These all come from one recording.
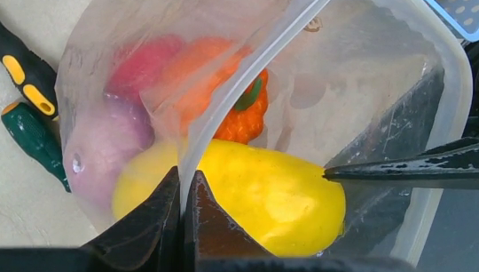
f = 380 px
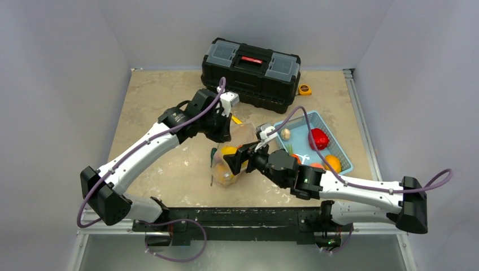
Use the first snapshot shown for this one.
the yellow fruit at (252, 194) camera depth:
18.8 cm.
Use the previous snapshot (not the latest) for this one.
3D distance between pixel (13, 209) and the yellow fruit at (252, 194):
23.8 cm.
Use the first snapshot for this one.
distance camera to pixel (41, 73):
27.8 cm.
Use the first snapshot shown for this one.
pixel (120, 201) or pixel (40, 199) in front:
Pixel (120, 201).
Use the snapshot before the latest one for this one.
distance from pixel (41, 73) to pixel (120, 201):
13.3 cm.
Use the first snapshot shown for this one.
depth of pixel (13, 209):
31.4 cm.
